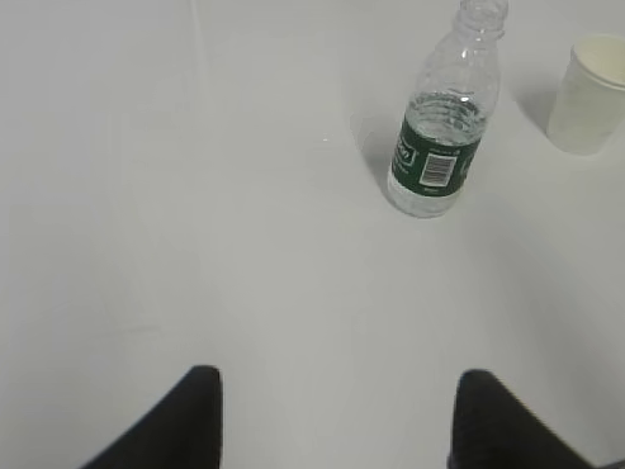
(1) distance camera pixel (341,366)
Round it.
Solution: 39cm.
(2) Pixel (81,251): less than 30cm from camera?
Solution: No.
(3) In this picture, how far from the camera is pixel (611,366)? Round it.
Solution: 40cm.
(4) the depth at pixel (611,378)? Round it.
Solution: 40cm.
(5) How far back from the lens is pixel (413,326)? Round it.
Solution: 41cm.
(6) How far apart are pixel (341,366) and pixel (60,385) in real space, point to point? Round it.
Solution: 16cm.
